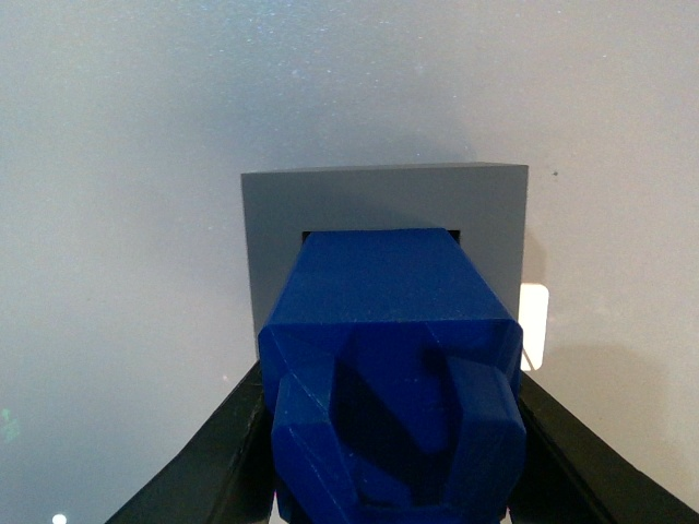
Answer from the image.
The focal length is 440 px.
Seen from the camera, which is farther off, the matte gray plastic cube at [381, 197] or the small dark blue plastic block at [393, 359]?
matte gray plastic cube
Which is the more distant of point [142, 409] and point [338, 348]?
point [142, 409]
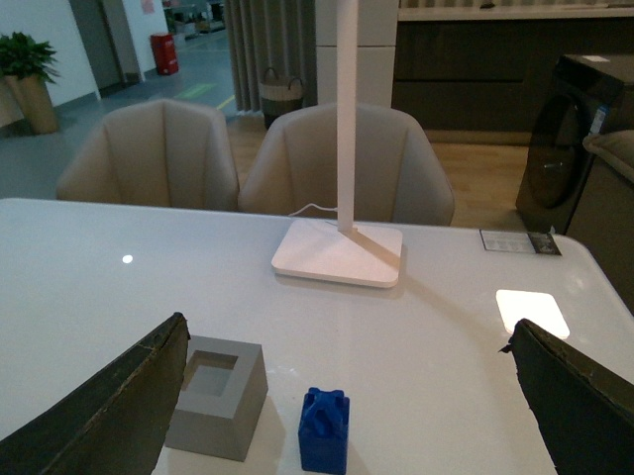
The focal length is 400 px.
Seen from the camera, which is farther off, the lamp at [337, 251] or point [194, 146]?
point [194, 146]
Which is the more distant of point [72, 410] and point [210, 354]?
point [210, 354]
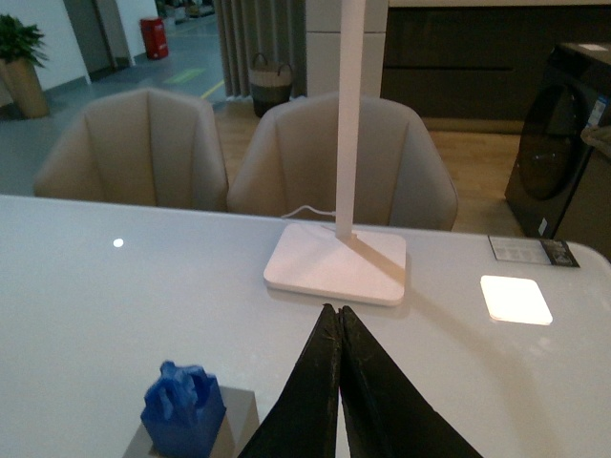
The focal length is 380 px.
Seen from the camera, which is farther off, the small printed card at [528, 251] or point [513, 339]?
small printed card at [528, 251]
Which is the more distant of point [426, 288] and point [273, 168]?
point [273, 168]
